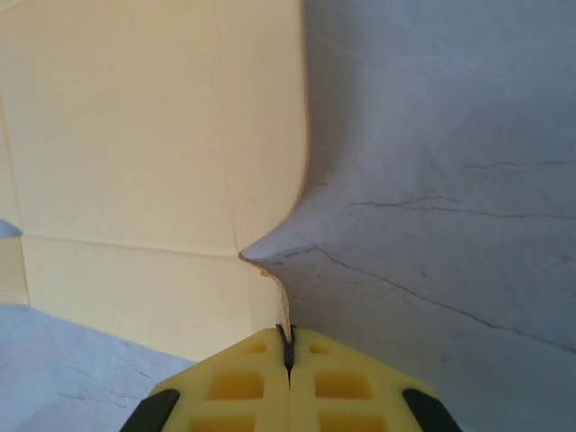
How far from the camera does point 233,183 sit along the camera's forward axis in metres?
0.10

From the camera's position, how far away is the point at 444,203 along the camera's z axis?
0.08 meters

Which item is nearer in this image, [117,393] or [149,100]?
[149,100]

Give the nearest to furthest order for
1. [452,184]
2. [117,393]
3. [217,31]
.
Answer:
[452,184], [217,31], [117,393]

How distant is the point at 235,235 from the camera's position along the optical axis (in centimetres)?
10.7

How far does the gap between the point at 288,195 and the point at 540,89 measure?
0.06 meters

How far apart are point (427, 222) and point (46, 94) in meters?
0.16

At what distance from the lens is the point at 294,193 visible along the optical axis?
0.10 metres

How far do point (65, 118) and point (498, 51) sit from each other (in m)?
0.15

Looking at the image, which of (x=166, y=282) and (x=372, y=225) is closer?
(x=372, y=225)

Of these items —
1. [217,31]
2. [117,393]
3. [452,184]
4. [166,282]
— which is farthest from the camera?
[117,393]

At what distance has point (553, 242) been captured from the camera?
0.227 ft

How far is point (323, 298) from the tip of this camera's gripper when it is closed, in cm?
1.7

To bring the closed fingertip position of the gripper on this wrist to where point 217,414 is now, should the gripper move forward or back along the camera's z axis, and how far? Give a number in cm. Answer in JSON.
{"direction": "back", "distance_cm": 3.5}

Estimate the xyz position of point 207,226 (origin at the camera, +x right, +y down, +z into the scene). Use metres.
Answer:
(-0.024, 0.003, 0.112)

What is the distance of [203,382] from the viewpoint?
6.6 centimetres

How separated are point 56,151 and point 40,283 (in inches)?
2.83

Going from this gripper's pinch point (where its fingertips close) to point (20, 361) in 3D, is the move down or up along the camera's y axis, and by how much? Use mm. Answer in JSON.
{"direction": "down", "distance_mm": 50}

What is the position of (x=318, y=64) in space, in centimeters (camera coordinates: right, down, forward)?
(0.9, -3.8, 8.8)

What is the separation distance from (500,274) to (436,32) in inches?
2.09

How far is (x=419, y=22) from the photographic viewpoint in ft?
0.25

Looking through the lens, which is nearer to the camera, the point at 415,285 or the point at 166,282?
the point at 415,285

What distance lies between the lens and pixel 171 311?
5.03 inches

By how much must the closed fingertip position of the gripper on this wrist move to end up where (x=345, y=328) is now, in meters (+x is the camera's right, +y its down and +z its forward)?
(0.015, -0.005, 0.003)

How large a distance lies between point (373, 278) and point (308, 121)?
0.04 meters

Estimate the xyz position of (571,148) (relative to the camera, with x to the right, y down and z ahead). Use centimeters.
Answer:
(5.4, -1.3, 6.6)

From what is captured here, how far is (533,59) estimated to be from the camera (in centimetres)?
6.7
